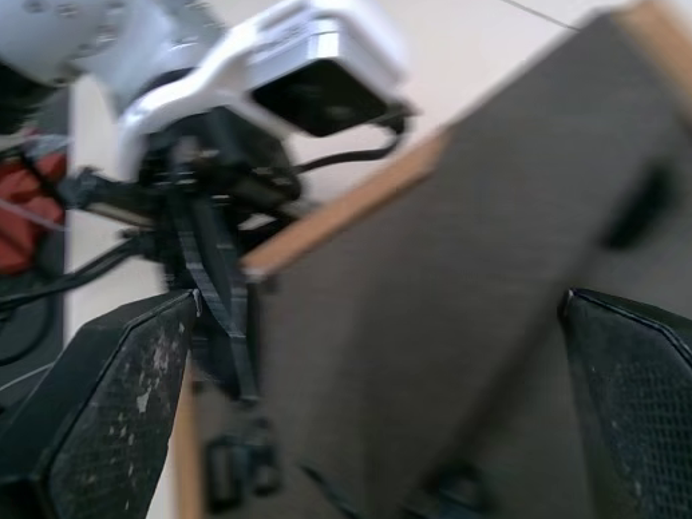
**Question:** Depth to pixel (222, 175), please. In inches, please.
**Answer:** around 7.0 inches

**Question:** Camera-to-pixel (50, 412) range? In inches, please.
**Answer:** around 2.4 inches

**Question:** Can you estimate how far pixel (169, 90) is from pixel (16, 137)? In inches, please.
**Answer:** around 4.3 inches

